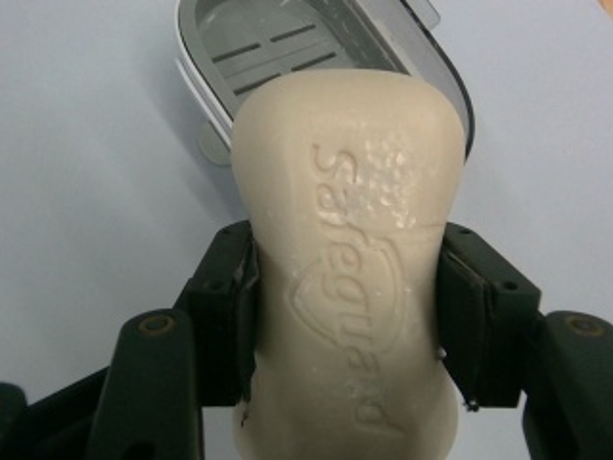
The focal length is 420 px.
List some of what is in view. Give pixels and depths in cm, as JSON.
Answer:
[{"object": "cream soap bar", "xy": [347, 259], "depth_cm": 7.8}, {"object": "grey slotted soap dish", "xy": [286, 48], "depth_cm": 17.4}]

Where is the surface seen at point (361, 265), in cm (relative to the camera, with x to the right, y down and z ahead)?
(1.0, 0.7, 7.8)

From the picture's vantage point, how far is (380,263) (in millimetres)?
78

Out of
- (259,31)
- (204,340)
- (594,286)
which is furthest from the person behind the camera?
(594,286)

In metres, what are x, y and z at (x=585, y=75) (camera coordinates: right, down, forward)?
(0.162, -0.090, 0.239)

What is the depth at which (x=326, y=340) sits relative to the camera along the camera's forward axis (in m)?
0.079

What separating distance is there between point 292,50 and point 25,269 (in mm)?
150

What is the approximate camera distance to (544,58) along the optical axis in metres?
0.238

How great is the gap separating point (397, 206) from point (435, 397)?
40mm

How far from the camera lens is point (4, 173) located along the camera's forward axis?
18.7 cm

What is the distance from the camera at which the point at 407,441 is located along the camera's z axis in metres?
0.081

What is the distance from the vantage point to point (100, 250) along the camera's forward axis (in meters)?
0.188

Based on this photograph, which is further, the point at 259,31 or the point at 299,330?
the point at 259,31

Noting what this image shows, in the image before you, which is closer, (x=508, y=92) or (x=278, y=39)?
(x=278, y=39)

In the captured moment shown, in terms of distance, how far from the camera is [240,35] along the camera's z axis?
170 mm

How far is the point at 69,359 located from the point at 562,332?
187 millimetres

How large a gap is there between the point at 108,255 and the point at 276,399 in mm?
135

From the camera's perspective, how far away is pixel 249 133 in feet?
0.259
